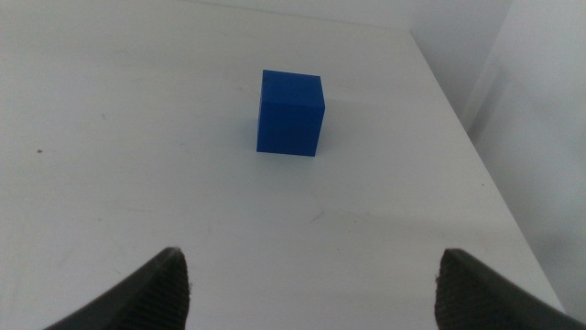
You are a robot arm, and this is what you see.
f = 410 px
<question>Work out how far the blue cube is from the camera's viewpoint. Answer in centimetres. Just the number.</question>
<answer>33.4</answer>
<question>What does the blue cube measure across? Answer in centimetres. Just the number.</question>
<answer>5.2</answer>
